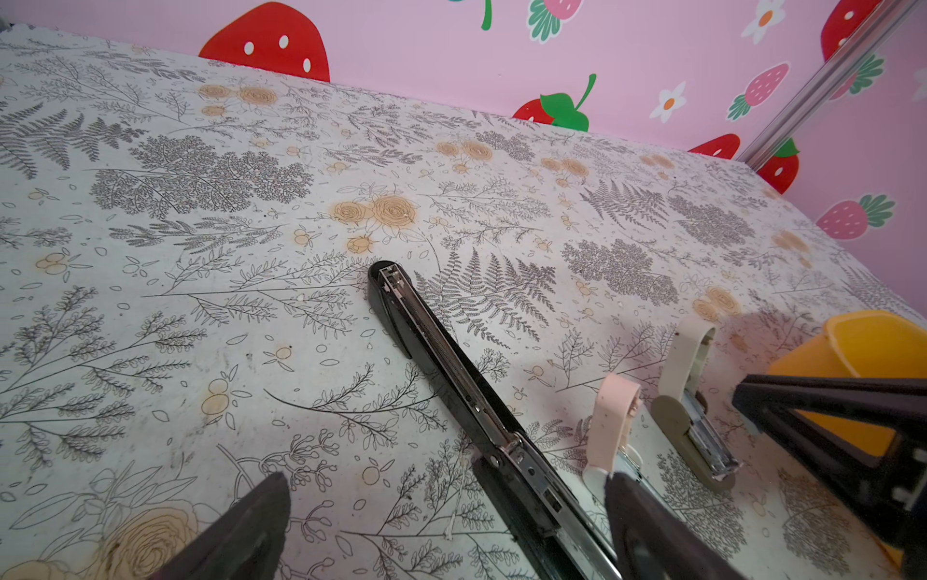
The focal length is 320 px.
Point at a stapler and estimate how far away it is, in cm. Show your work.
Location: (681, 407)
Opposite edges: (675, 332), (704, 484)
Size in the image = sqrt((704 - 675)^2 + (484 - 332)^2) = 155 px
Physical size ≈ 9.9 cm
Depth = focal length * physical size / size in the image = 320 * 9.9 / 155 = 20.4 cm
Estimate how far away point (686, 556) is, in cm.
6.3
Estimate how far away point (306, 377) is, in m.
0.20
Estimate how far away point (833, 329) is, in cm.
25.2
